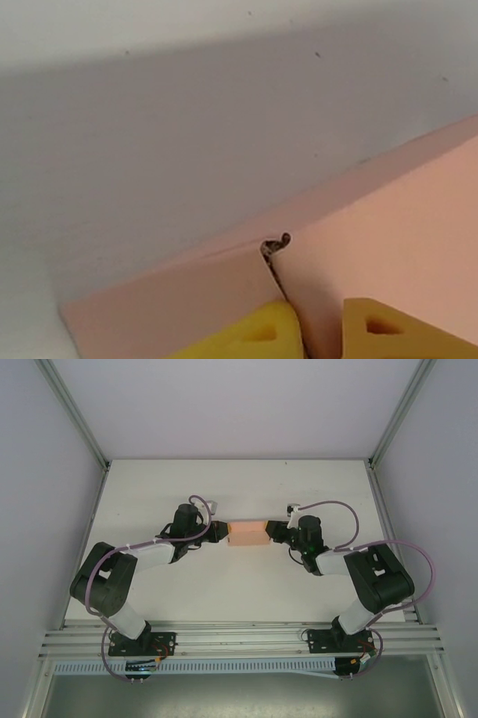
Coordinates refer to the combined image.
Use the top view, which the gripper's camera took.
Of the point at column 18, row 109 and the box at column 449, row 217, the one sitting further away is the point at column 18, row 109.
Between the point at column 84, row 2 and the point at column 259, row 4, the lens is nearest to the point at column 84, row 2.
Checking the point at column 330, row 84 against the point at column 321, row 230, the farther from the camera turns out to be the point at column 330, row 84.
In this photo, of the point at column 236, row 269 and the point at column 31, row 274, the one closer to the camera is the point at column 236, row 269.
